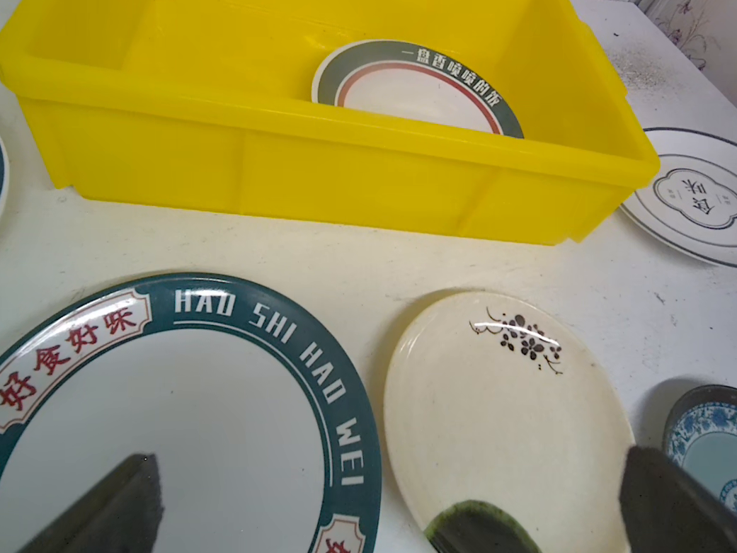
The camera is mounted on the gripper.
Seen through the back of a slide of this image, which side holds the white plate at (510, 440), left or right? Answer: left
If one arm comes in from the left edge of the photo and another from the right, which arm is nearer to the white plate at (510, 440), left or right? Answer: right
